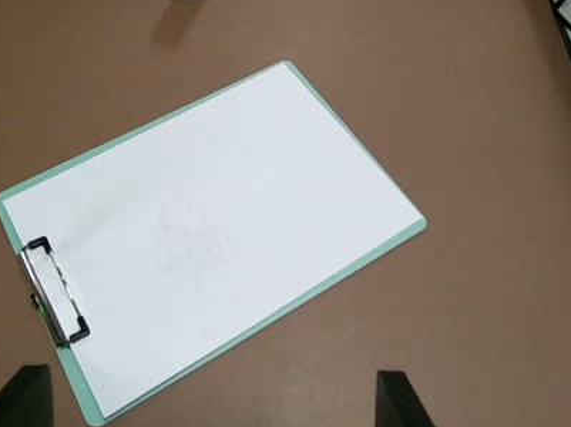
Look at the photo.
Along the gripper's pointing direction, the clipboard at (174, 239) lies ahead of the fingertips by 294 millimetres.
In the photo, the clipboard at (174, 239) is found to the left of the gripper.
